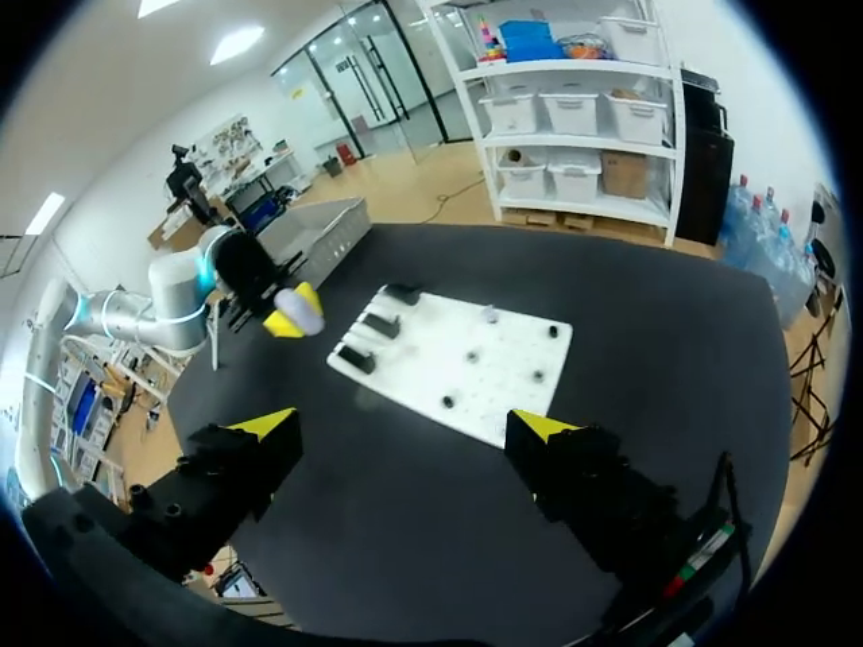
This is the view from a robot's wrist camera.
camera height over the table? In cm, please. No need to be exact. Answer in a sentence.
The camera is at 29 cm.
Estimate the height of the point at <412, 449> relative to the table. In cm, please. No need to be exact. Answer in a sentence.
Its height is 0 cm.
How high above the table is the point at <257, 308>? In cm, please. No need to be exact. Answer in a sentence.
It's 14 cm up.
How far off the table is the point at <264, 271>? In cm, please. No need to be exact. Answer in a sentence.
It's 16 cm up.
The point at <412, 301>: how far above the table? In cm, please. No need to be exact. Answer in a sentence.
It's 2 cm up.
